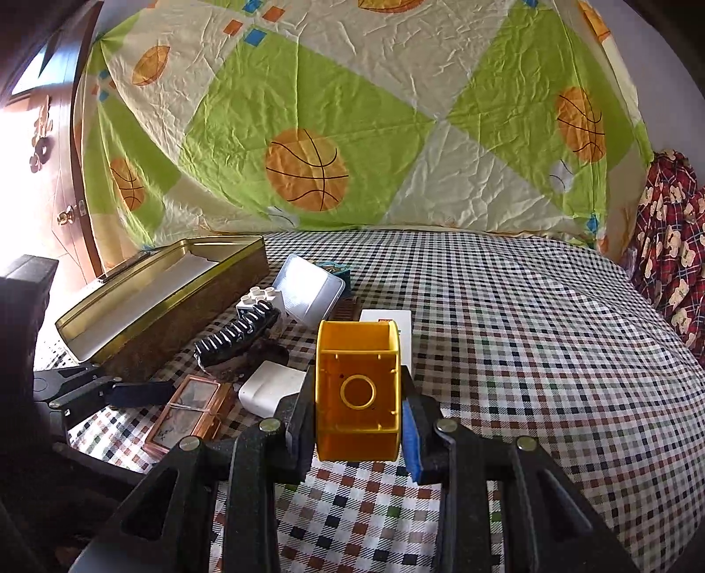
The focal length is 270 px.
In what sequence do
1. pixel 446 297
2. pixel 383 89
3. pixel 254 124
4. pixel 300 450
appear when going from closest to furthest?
pixel 300 450 → pixel 446 297 → pixel 383 89 → pixel 254 124

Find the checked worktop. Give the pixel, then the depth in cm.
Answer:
(529, 331), 21.8 cm

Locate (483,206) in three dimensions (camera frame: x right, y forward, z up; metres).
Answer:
(0.227, 0.424, 0.174)

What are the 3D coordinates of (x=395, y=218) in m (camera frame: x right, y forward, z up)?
(0.071, 0.469, 0.153)

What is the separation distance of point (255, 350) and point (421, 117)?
16.85 inches

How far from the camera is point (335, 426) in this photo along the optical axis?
0.09 metres

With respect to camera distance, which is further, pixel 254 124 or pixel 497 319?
pixel 254 124

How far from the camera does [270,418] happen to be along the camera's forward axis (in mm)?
80

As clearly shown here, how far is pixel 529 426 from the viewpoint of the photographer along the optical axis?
0.444 feet

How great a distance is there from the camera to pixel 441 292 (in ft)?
0.95

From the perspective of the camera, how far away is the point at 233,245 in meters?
0.38

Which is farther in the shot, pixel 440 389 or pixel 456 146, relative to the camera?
pixel 456 146

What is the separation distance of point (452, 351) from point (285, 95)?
479mm

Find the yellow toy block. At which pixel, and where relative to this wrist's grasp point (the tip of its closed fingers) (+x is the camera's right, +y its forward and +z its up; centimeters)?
(358, 390), offset (0.0, -3.0, 0.4)

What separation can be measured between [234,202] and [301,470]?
56.0cm

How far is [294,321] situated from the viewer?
259mm

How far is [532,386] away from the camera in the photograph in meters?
0.16

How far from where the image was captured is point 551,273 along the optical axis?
32.2 centimetres

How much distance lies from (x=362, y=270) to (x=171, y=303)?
23.4cm
